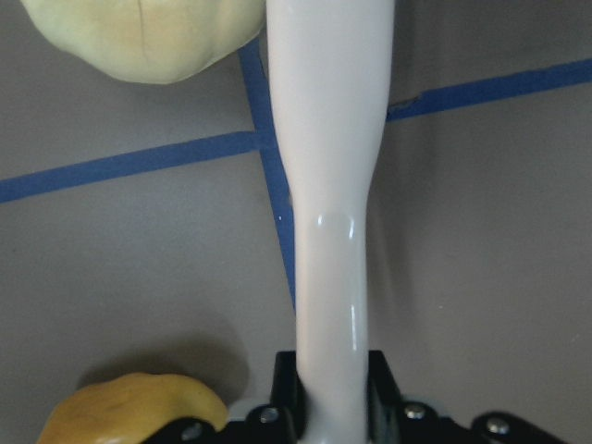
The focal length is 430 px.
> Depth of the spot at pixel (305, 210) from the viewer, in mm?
133 mm.
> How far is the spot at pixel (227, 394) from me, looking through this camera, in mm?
235 mm.
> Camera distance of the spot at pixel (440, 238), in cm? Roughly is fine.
21 cm.
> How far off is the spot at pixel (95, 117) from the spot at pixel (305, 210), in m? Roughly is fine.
0.12 m.
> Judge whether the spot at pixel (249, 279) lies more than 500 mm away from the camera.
No.
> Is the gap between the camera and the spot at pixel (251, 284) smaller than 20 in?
Yes.
